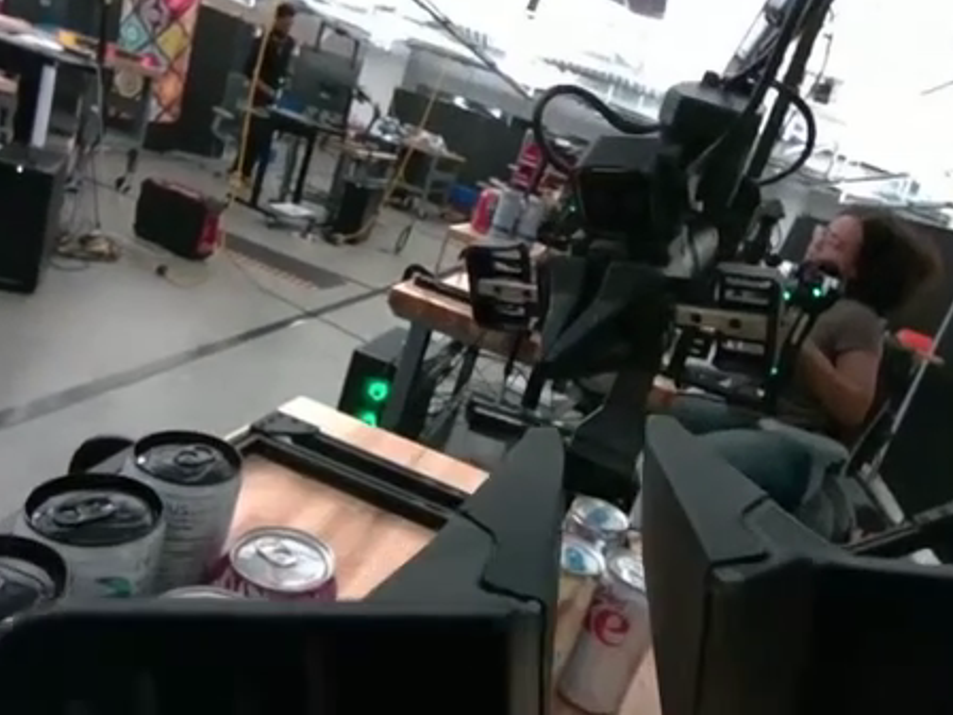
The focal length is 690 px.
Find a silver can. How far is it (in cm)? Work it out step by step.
Location: (188, 462)
Opposite edges: (173, 433), (210, 564)
Size in the image = √((210 - 173)² + (564 - 433)²) = 136 px
Actual size ≈ 7.2 cm
Depth = focal length × actual size / size in the image = 690 × 7.2 / 136 = 36.5 cm
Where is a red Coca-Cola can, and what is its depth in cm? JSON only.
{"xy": [613, 645], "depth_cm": 54.3}
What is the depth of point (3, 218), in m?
3.112
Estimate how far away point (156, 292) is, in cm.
375.9
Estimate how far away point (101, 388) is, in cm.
261.4
